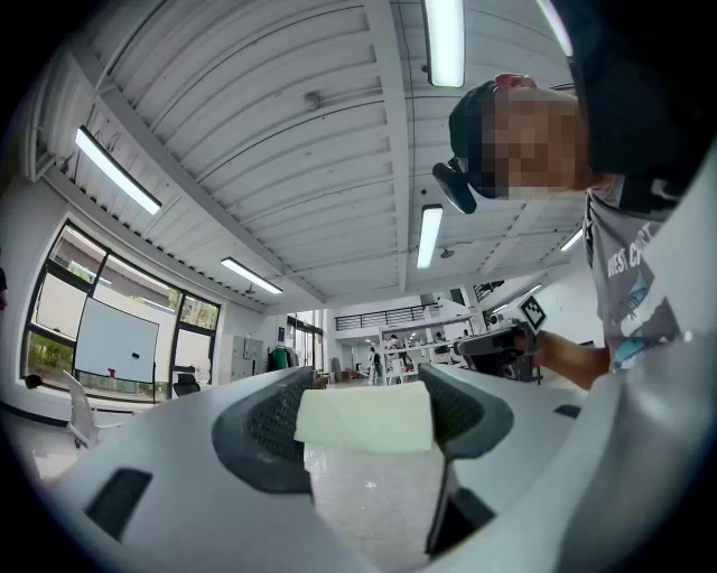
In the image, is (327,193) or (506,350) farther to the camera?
(327,193)

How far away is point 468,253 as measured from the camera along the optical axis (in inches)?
111.93

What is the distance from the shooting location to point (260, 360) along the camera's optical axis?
3.480 m

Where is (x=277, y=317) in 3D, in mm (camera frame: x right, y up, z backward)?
(-2718, -1047, -5115)

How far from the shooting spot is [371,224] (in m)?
2.083

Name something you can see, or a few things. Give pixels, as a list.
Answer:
- block [364, 421]

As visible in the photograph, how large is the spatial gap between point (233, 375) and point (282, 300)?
2203 millimetres

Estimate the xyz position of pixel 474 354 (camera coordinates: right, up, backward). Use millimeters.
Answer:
(188, -114, -234)

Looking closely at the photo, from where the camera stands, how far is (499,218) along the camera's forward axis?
6.617 feet

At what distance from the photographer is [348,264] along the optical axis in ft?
9.694

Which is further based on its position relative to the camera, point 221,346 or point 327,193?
point 221,346

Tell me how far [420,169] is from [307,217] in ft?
4.456

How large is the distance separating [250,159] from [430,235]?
1.969m

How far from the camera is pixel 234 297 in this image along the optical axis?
3462 mm

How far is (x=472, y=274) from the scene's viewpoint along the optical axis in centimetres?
349.2

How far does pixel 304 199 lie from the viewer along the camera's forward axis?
5.385 ft

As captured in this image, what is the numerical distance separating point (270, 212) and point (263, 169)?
53.8 centimetres

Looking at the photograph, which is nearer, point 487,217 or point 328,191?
point 328,191
